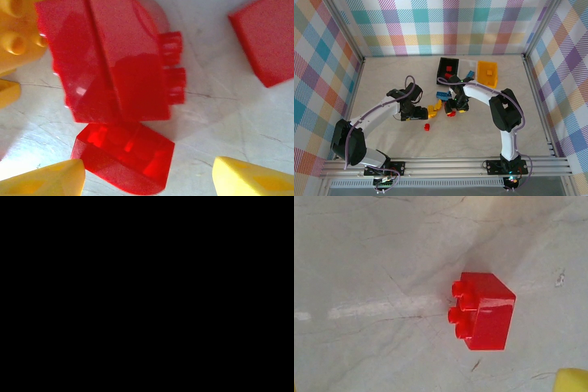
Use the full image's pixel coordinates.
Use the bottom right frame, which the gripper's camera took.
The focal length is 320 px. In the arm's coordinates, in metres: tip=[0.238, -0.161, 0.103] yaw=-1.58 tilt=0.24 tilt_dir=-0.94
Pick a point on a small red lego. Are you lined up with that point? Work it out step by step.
Small red lego: pixel (484, 310)
Going straight down, the gripper lands at: (391, 281)
Gap right in the picture ≈ 0.041 m
Gap up in the picture ≈ -0.007 m
Picture right, in the arm's axes = (cos(yaw), sin(yaw)) = (cos(-1.58), sin(-1.58)) = (-0.009, -1.000)
Picture up, in the arm's axes = (-sin(yaw), cos(yaw)) = (1.000, -0.009)
Move = gap right × picture right + gap up × picture up = 0.041 × (-0.009, -1.000) + (-0.007) × (1.000, -0.009) = (-0.007, -0.041) m
Goal = tip + move = (0.238, -0.161) + (-0.007, -0.041) = (0.231, -0.202) m
Length of the move = √((-0.007)² + (-0.041)²) = 0.042 m
Lined up (within 0.02 m)? 0.042 ≥ 0.02, so no
